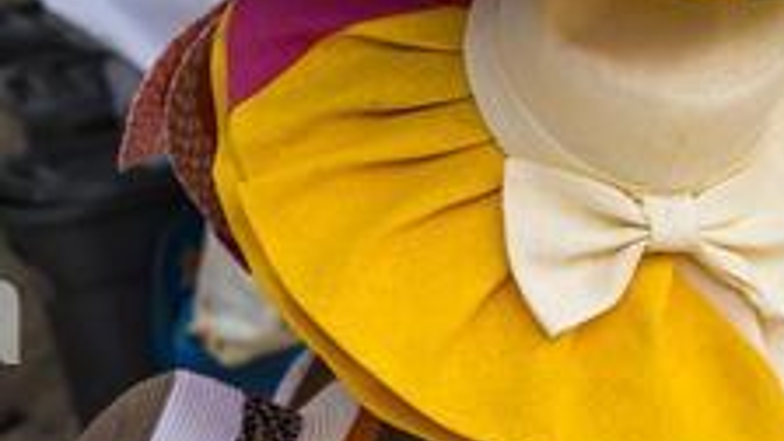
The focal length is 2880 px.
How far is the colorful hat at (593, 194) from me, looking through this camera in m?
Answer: It's 1.69 m away.
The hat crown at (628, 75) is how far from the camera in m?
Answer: It's 1.67 m away.
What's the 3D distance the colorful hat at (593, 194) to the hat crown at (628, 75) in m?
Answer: Looks like 0.08 m.
